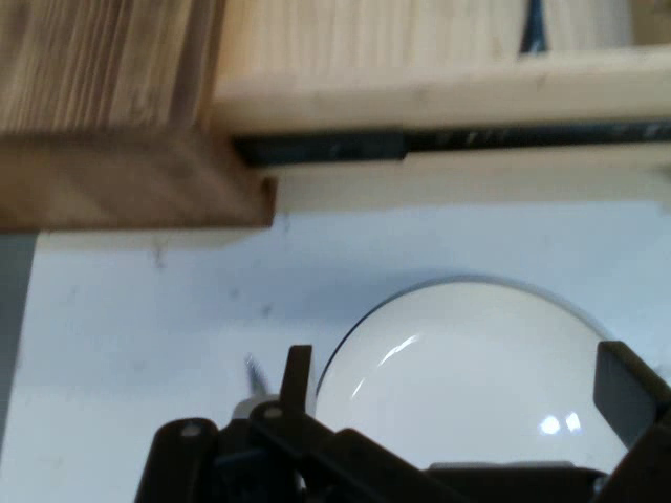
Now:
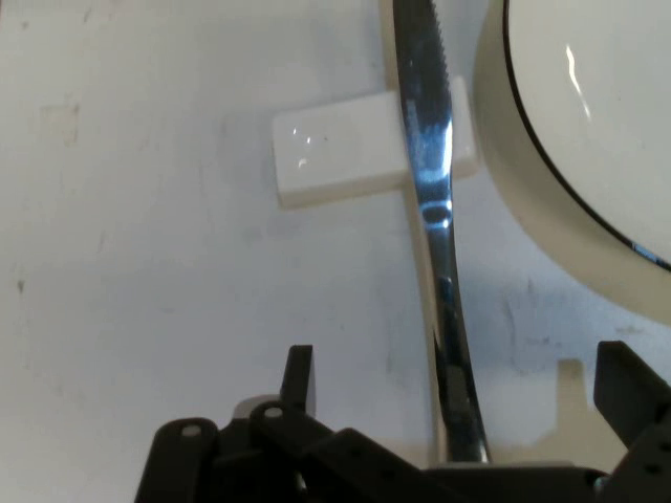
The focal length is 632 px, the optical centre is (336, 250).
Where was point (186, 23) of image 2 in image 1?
[127, 412]
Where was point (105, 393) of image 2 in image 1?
out of view
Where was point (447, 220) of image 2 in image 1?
out of view
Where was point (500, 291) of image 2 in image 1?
out of view
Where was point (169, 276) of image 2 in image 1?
out of view
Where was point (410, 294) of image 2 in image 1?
out of view
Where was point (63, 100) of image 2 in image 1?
[42, 466]
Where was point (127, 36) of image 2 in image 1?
[88, 420]
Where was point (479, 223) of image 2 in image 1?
out of view
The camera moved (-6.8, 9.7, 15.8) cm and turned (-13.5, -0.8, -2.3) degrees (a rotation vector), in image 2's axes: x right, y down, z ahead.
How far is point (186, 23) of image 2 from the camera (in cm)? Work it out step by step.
Same point in image 1: (127, 412)
Lens distortion: small
Corrected for the turn = (127, 412) rotated by (13.5, 0.8, 2.3) degrees = (140, 251)
Parallax in y = 251 - 23 = 228 px
Pixels from centre = 251 - 250 = 1 px
Depth = (focal length × move down - pixels from centre × move ahead) / parallax = (632 × 9.7 - 1 × 15.8) / 228 = (6130.4 - 15.8) / 228 = 6114.6 / 228 = 26.8 cm
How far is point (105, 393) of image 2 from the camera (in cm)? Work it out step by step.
Same point in image 1: out of view, so can't triangulate
Depth by eye ≈ 25.1 cm
